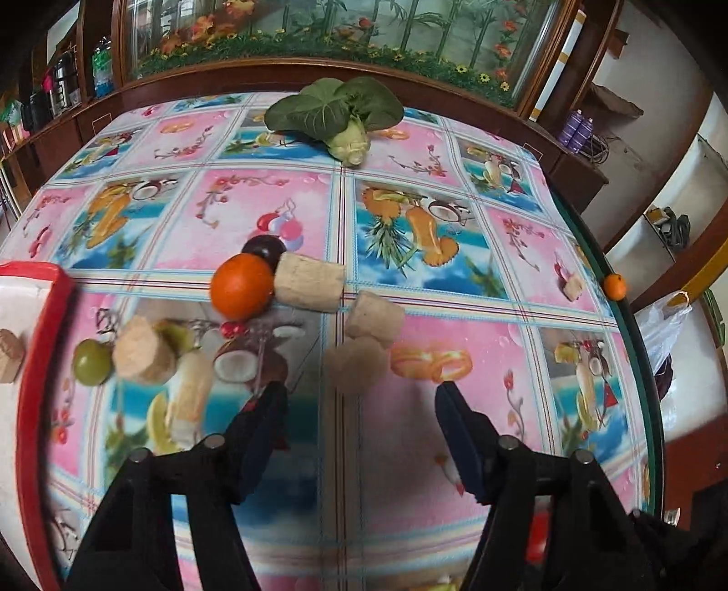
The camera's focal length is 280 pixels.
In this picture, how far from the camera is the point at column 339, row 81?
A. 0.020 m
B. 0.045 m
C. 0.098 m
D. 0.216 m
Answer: D. 0.216 m
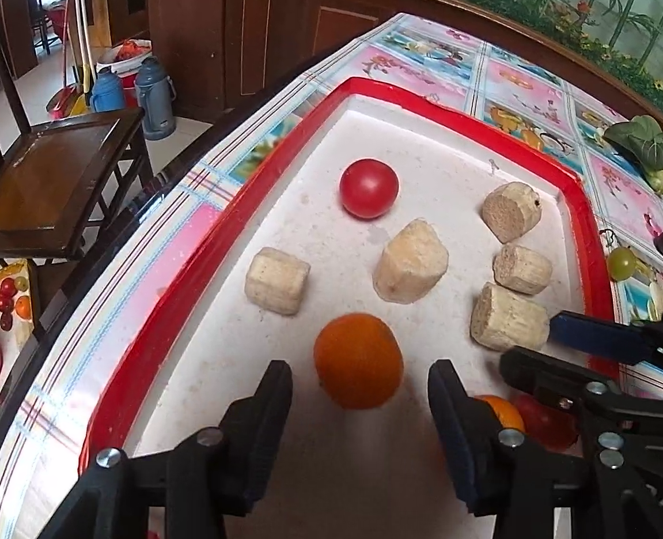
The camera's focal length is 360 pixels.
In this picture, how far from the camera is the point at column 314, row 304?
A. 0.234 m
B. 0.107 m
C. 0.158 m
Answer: C. 0.158 m
